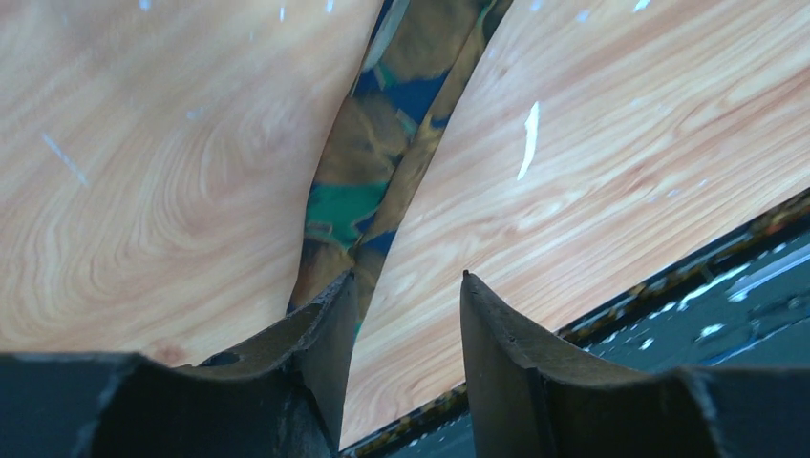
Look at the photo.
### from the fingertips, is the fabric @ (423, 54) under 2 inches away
no

